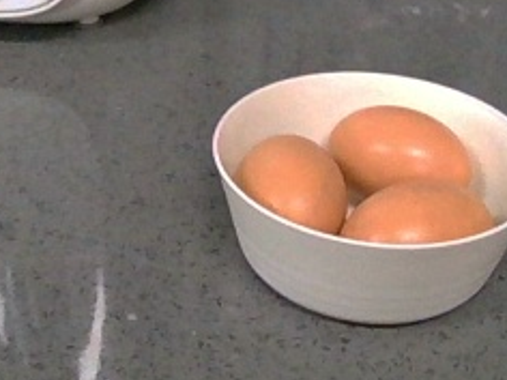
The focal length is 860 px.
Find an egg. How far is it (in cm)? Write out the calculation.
Position in the image: (288, 174)
Opposite edges: (248, 154), (346, 203)
Size in the image = sqrt((346 - 248)^2 + (203 - 154)^2) = 110 px
True size: about 4.1 cm
Distance from the camera = focal length * true size / size in the image = 860 * 4.1 / 110 = 32.1 cm
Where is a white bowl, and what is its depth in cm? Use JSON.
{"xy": [355, 282], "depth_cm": 28.1}
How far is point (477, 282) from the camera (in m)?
0.298
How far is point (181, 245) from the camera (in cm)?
33.8
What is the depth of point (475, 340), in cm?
29.5
